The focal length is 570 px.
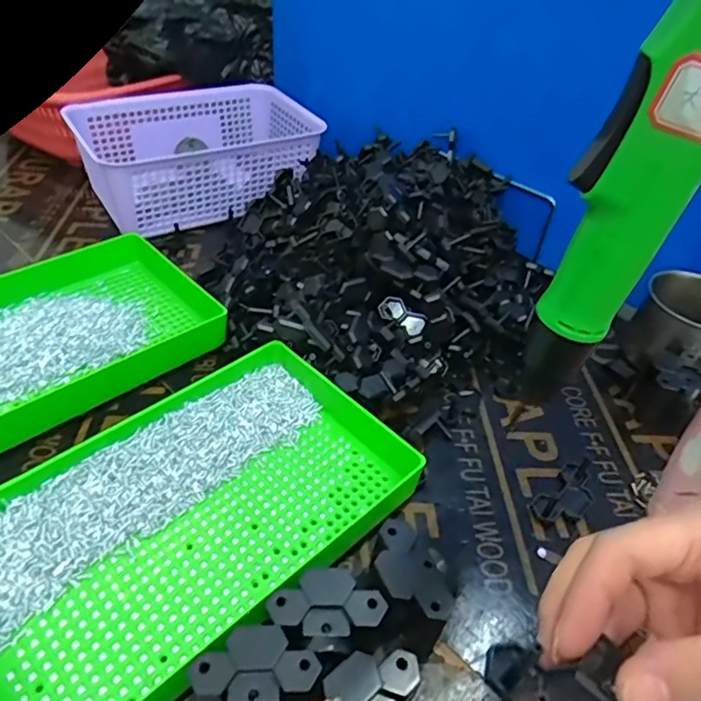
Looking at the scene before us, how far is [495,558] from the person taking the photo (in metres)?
0.350

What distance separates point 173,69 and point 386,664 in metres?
0.643

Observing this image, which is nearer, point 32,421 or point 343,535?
point 343,535

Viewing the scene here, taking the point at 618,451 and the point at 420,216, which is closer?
the point at 618,451

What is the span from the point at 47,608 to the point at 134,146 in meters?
0.510

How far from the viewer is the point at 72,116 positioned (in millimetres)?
577

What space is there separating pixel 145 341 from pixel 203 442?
12.3 centimetres

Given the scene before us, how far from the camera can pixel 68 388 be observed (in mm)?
413

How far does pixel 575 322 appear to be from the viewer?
25.4 cm

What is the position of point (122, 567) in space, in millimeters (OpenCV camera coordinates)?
(-125, 119, 314)

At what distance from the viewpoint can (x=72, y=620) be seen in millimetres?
293

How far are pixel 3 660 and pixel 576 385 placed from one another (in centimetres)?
41.5

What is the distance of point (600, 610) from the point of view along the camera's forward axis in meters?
0.199

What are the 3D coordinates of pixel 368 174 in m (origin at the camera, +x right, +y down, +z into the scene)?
(0.018, -0.174, 0.565)

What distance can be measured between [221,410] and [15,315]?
19.7 centimetres

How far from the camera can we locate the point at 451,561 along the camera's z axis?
13.70 inches

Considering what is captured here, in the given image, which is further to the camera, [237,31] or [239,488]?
[237,31]

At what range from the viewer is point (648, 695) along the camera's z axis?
0.612 ft

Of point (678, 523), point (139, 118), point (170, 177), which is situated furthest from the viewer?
point (139, 118)

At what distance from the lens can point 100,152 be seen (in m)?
0.624

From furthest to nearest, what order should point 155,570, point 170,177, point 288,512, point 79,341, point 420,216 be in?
point 170,177, point 420,216, point 79,341, point 288,512, point 155,570

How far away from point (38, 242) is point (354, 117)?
0.372 meters

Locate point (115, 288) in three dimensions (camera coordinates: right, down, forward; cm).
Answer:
(-20.2, -5.3, 49.1)
